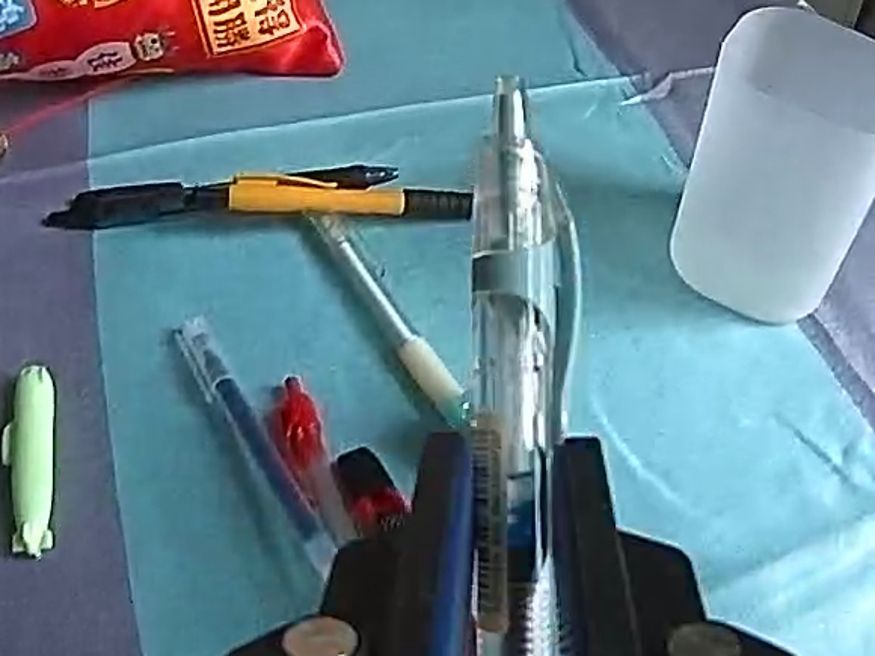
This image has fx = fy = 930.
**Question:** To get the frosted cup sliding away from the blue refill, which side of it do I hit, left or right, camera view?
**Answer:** left

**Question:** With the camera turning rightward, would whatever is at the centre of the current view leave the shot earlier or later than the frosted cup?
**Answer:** earlier

